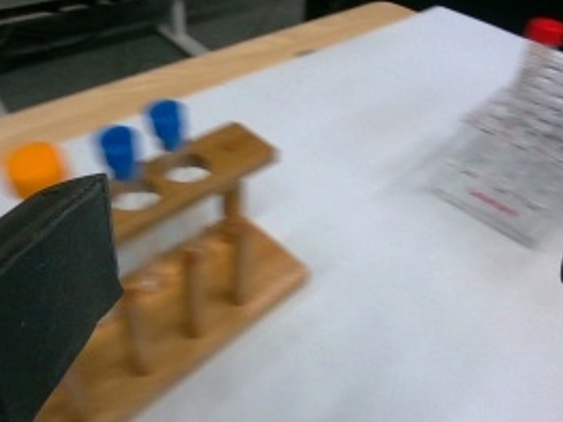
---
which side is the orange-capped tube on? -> left
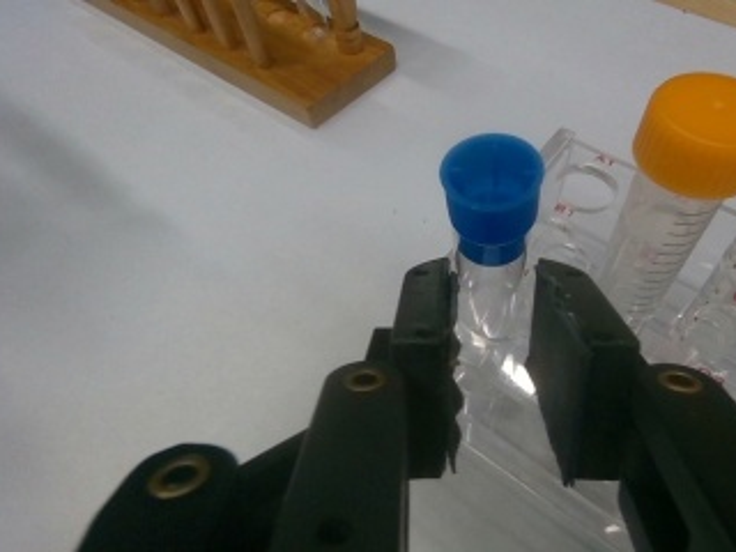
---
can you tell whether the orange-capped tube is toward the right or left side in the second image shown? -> right
